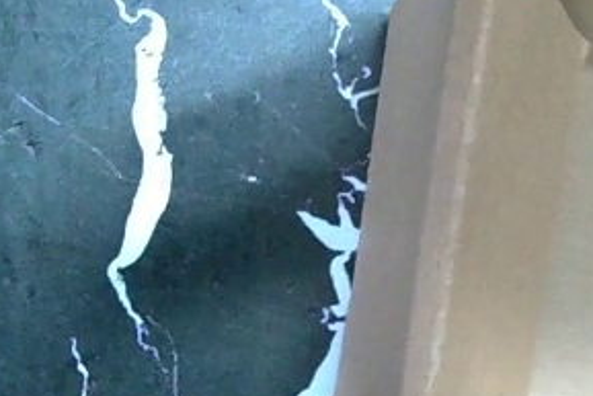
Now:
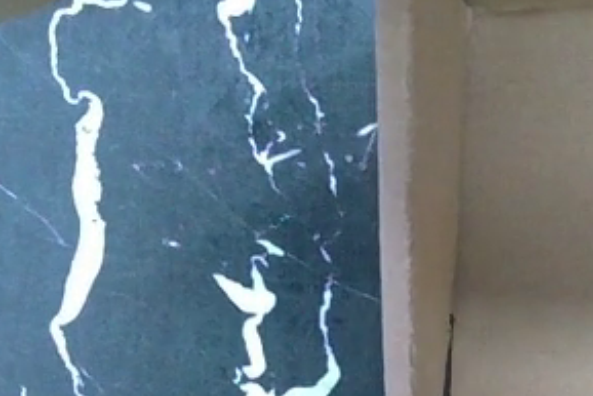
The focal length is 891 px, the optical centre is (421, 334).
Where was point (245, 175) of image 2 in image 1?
[329, 110]
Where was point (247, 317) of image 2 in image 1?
[334, 254]
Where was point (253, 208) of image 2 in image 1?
[339, 143]
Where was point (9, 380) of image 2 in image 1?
[54, 333]
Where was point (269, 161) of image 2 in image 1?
[355, 96]
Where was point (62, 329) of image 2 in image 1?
[122, 273]
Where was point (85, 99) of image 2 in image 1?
[145, 18]
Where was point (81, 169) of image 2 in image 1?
[142, 95]
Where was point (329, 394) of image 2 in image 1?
hidden
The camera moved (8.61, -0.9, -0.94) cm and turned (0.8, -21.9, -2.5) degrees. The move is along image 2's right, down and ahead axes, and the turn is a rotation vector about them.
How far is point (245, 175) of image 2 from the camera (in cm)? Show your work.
In image 1: (329, 110)
Lens distortion: small
Without the rotation = (329, 110) rotated by (-0.8, 21.9, 2.5) degrees = (686, 119)
Disparity in x = 686 − 245 = 441 px
Pixels from centre = 686 − 421 = 265 px
Depth = (focal length × move right − pixels from centre × move ahead) ÷ disparity = (891 × 8.61 − 265 × (-0.94)) ÷ 441 = (7671.51 − (-249.1)) ÷ 441 = 7920.61 ÷ 441 = 18.0 cm
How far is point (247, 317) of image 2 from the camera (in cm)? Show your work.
In image 1: (334, 254)
Lens distortion: small
Without the rotation = (334, 254) rotated by (-0.8, 21.9, 2.5) degrees = (685, 268)
Disparity in x = 685 − 247 = 438 px
Pixels from centre = 685 − 421 = 264 px
Depth = (focal length × move right − pixels from centre × move ahead) ÷ disparity = (891 × 8.61 − 264 × (-0.94)) ÷ 438 = (7671.51 − (-248.16)) ÷ 438 = 7919.67 ÷ 438 = 18.1 cm
